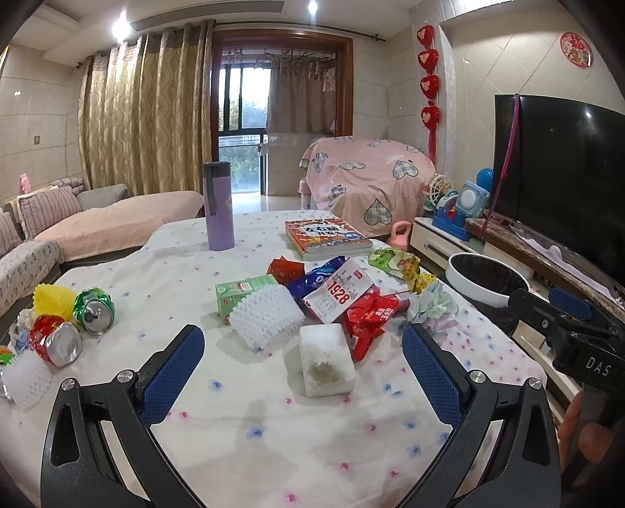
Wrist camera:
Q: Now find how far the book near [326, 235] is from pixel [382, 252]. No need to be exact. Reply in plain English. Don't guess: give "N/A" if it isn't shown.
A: I'd say 131mm.
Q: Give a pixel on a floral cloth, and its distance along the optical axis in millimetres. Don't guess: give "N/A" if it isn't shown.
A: [313, 449], 152mm
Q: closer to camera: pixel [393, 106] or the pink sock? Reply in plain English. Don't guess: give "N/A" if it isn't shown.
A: N/A
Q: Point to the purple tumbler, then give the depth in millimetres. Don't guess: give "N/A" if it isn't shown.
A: [218, 207], 467mm
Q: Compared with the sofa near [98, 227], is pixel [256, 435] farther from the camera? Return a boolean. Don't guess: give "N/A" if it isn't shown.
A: False
